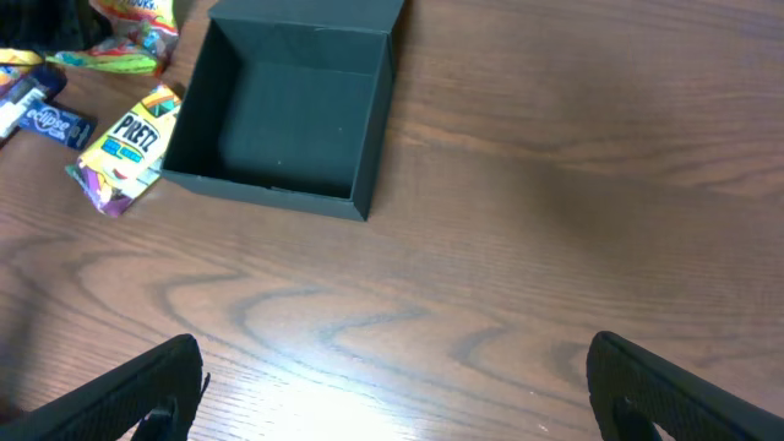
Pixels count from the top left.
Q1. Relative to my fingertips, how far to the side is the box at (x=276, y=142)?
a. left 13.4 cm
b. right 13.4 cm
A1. a.

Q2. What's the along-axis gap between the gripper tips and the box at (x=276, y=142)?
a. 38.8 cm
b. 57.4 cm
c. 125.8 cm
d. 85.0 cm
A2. a.

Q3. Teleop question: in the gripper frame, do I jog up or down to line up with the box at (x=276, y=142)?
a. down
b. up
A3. a.

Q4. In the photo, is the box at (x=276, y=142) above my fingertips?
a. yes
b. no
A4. a.

